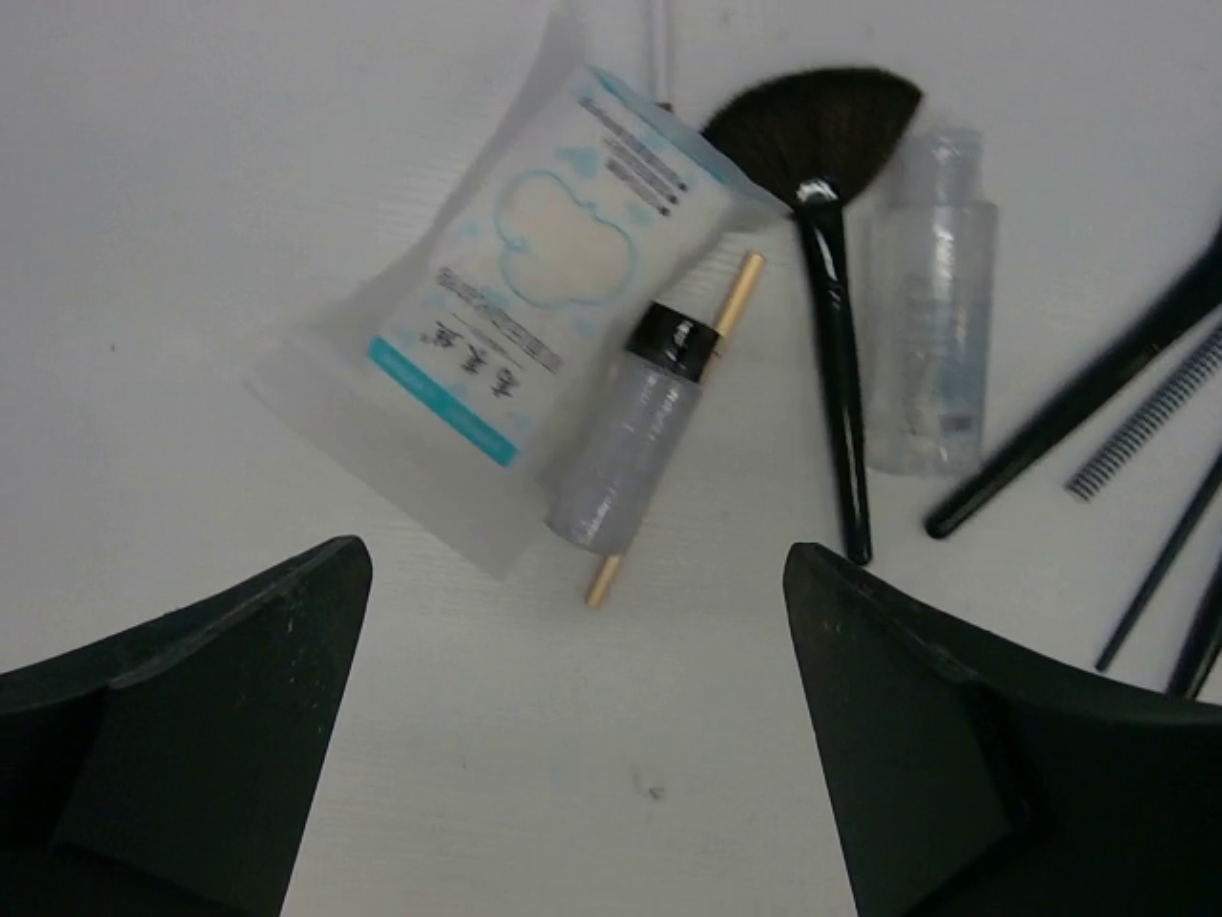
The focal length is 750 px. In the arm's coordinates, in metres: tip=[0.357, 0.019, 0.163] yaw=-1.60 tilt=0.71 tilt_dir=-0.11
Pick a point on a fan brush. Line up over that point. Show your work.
Fan brush: pixel (812, 134)
Going straight down, the gripper lands at: (568, 459)
Gap right in the image ≈ 0.088 m
Gap up in the image ≈ 0.114 m
Image right, in the arm's axes = (cos(yaw), sin(yaw)) = (cos(-1.60), sin(-1.60)) = (-0.029, -1.000)
Image up, in the arm's axes = (-sin(yaw), cos(yaw)) = (1.000, -0.029)
Move = gap right · image right + gap up · image up = 0.088 · (-0.029, -1.000) + 0.114 · (1.000, -0.029) = (0.111, -0.091) m
Goal = tip + move = (0.357, 0.019) + (0.111, -0.091) = (0.468, -0.072) m
Length of the move = √(0.111² + (-0.091)²) = 0.144 m
Lined up already (within 0.02 m)? 0.144 ≥ 0.02, so no
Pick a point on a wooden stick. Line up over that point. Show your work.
Wooden stick: pixel (753, 262)
Going straight down, the gripper lands at: (568, 459)
Gap right in the image ≈ 0.070 m
Gap up in the image ≈ 0.071 m
Image right, in the arm's axes = (cos(yaw), sin(yaw)) = (cos(-1.60), sin(-1.60)) = (-0.029, -1.000)
Image up, in the arm's axes = (-sin(yaw), cos(yaw)) = (1.000, -0.029)
Move = gap right · image right + gap up · image up = 0.070 · (-0.029, -1.000) + 0.071 · (1.000, -0.029) = (0.069, -0.072) m
Goal = tip + move = (0.357, 0.019) + (0.069, -0.072) = (0.426, -0.053) m
Length of the move = √(0.069² + (-0.072)²) = 0.100 m
Lined up already (within 0.02 m)? 0.100 ≥ 0.02, so no
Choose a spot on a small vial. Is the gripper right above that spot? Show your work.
Small vial: pixel (936, 239)
Going straight down, the gripper lands at: (568, 459)
Gap right in the image ≈ 0.125 m
Gap up in the image ≈ 0.076 m
Image right, in the arm's axes = (cos(yaw), sin(yaw)) = (cos(-1.60), sin(-1.60)) = (-0.029, -1.000)
Image up, in the arm's axes = (-sin(yaw), cos(yaw)) = (1.000, -0.029)
Move = gap right · image right + gap up · image up = 0.125 · (-0.029, -1.000) + 0.076 · (1.000, -0.029) = (0.072, -0.127) m
Goal = tip + move = (0.357, 0.019) + (0.072, -0.127) = (0.429, -0.108) m
Length of the move = √(0.072² + (-0.127)²) = 0.146 m
Lined up (within 0.02 m)? 0.146 ≥ 0.02, so no
